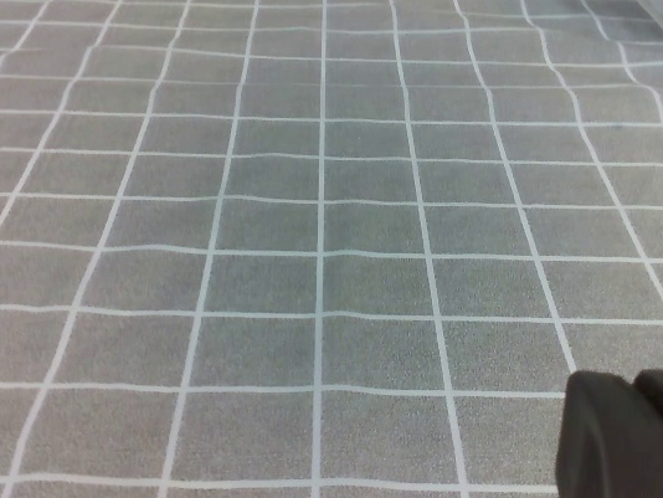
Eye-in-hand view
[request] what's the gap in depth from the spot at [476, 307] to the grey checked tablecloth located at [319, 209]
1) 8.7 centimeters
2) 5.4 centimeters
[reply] 2) 5.4 centimeters
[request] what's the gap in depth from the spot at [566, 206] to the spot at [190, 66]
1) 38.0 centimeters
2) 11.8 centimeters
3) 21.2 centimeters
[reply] 2) 11.8 centimeters
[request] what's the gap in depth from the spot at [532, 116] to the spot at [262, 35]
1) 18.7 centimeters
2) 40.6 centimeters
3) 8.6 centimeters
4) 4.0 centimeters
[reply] 3) 8.6 centimeters
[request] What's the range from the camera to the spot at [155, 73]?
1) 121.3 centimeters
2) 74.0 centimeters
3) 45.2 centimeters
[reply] 3) 45.2 centimeters
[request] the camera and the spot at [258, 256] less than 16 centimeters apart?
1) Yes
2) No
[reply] 2) No
